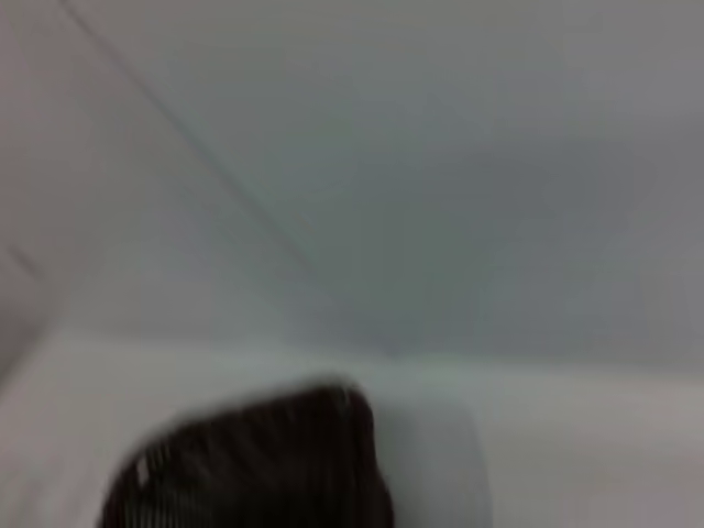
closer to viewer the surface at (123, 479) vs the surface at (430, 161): surface at (430, 161)
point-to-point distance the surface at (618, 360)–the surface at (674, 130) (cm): 20
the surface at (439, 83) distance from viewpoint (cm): 30
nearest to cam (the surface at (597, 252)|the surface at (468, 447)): surface at (597, 252)
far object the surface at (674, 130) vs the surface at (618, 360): surface at (618, 360)
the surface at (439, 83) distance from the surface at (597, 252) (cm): 13
